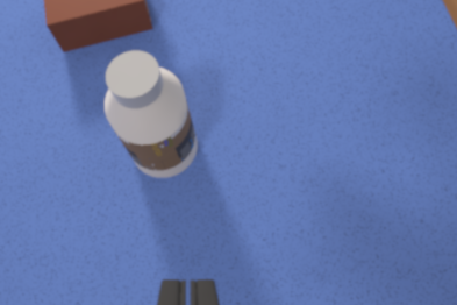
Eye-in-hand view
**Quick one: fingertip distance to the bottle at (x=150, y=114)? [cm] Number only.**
15.8

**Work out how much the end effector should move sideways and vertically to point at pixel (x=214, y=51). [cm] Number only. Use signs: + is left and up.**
[-2.2, +2.3]

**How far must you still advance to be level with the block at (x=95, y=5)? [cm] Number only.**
27.6

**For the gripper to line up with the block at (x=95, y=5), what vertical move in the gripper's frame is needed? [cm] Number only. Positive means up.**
+5.9

